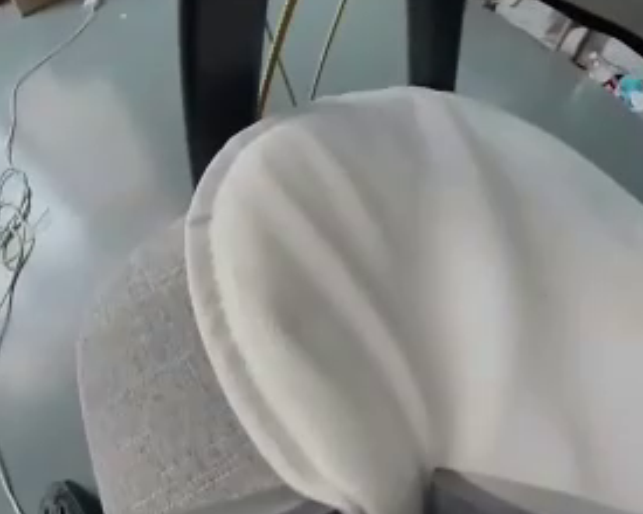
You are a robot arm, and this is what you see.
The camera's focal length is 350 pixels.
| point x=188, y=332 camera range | 149 mm |
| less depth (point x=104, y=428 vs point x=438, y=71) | Point x=104, y=428 |
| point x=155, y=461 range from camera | 123 mm |
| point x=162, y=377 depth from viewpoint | 141 mm |
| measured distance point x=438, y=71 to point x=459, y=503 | 218 mm |
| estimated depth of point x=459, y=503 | 76 mm |
